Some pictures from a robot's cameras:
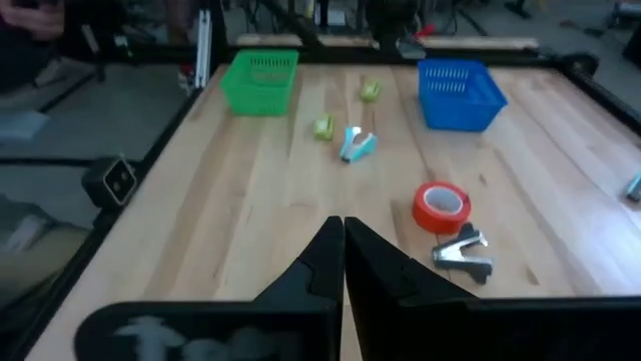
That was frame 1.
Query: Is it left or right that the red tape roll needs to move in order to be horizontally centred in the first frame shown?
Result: left
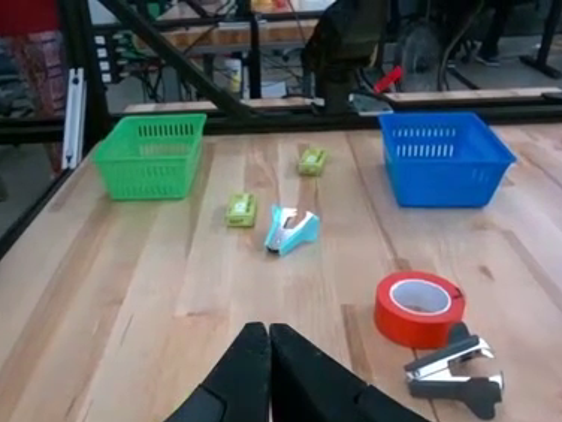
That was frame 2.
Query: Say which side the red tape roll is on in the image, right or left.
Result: right
